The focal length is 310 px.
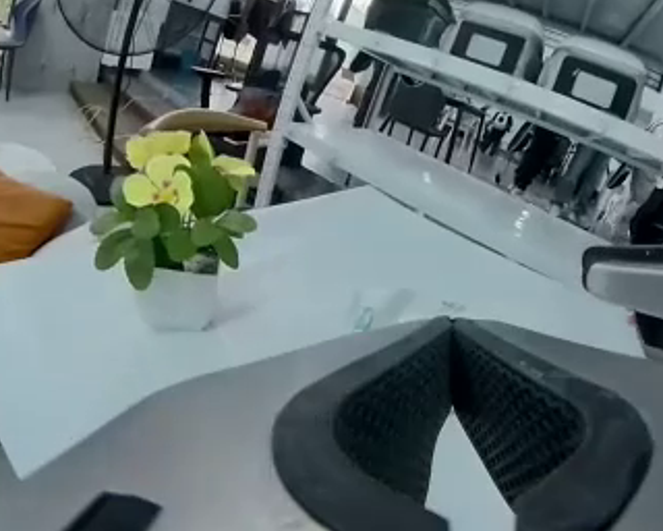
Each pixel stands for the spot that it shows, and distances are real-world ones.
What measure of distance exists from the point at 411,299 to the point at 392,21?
961 millimetres

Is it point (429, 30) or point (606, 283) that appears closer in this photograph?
point (606, 283)

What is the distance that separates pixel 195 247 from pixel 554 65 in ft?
3.053

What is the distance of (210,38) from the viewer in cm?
341.5

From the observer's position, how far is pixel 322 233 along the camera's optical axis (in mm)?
493

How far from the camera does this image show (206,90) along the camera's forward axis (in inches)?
57.49

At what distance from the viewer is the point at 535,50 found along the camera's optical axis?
618mm

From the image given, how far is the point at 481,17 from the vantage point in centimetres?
65.6

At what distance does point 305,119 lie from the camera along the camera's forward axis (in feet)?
3.583

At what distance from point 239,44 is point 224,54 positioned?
0.241 m

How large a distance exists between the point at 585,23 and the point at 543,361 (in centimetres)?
136.7

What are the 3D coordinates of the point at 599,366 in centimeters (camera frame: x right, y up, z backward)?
(6.1, -3.0, -6.0)

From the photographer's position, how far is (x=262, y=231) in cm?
45.2

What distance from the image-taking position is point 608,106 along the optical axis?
1.760 feet

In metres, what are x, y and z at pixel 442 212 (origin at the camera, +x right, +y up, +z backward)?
(0.291, 0.134, -0.795)

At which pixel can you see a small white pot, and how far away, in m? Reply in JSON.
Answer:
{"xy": [179, 299], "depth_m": 0.260}

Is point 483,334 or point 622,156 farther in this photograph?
point 622,156

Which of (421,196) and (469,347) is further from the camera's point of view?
(421,196)
